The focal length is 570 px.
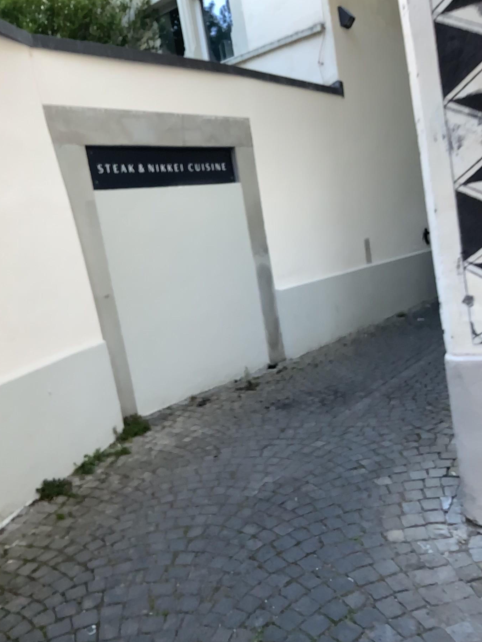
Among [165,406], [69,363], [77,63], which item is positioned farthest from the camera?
[165,406]

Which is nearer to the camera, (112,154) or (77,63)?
(77,63)

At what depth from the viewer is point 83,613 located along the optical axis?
198 cm

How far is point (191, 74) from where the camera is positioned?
4436 millimetres

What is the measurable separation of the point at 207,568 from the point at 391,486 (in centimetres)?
90

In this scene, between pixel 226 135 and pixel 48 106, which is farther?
pixel 226 135

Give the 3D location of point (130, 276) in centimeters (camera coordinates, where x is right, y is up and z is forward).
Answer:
(-77, 31, 397)

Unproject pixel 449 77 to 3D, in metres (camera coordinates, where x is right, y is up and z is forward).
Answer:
(0.67, 0.78, 1.83)

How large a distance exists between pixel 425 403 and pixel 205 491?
156cm

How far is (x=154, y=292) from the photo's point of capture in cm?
414

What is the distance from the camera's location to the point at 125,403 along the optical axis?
153 inches

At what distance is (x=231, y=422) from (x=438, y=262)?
2043 millimetres

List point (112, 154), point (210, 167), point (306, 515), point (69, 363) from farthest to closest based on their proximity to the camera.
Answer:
point (210, 167)
point (112, 154)
point (69, 363)
point (306, 515)

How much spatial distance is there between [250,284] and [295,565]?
3.09m

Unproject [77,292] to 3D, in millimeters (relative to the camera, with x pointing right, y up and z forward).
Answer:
(-997, 176, 3490)

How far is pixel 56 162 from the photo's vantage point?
11.4 feet

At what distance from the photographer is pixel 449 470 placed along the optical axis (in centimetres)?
257

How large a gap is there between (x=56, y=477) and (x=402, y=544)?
6.01 feet

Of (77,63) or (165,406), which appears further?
(165,406)

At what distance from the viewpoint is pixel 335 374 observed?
14.9 ft

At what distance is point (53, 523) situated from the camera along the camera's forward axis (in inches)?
103

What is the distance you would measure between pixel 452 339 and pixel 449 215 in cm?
43

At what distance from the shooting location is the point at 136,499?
9.06ft
